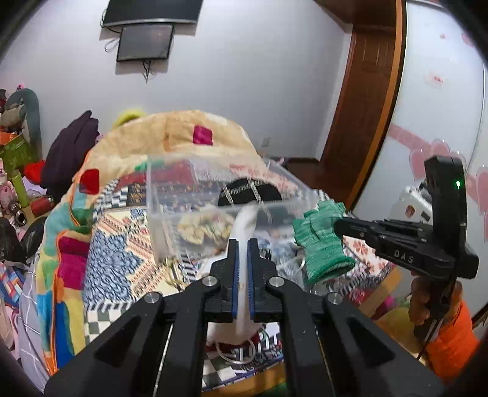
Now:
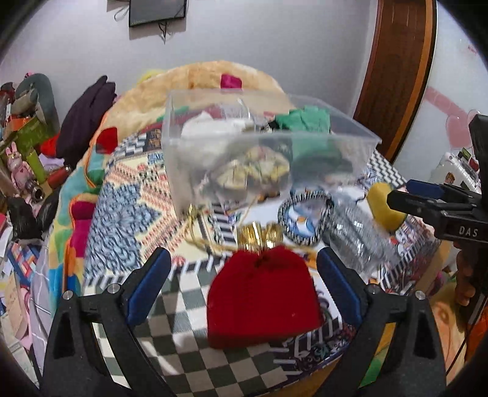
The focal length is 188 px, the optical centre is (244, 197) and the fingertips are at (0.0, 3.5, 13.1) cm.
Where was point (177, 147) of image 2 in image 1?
[158, 219]
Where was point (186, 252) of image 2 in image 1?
[163, 289]
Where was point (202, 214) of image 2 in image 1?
[174, 263]
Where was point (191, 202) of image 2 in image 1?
[166, 253]
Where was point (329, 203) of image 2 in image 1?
[268, 256]
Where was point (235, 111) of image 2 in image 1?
[203, 168]
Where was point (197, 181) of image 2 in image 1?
[170, 238]
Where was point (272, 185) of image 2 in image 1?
[224, 242]
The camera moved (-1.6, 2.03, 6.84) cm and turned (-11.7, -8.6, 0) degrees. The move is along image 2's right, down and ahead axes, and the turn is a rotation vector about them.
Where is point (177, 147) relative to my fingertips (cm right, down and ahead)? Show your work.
Match in image 1: (158, 219)
Lens distortion: too large to triangulate
Depth by eye ≈ 11.9 cm
Right of the camera ≈ -4.6 cm
Down from the camera ≈ -3.4 cm
Offset = (right, down, depth) - fingertips = (-4.6, -3.4, 11.9) - (0.0, 3.5, 13.1) = (-4.6, -6.9, -1.2) cm
Is that point where the fingertips would close? no
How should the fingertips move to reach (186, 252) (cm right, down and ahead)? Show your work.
Match in image 1: (163, 289)
Lens distortion: too large to triangulate
Depth by eye ≈ 14.2 cm
Right of the camera ≈ -4.7 cm
Down from the camera ≈ 4.4 cm
Offset = (right, down, depth) - fingertips = (-4.7, 4.4, 14.2) - (0.0, 3.5, 13.1) = (-4.7, 0.9, 1.1) cm
Is that point where the fingertips would close? maybe
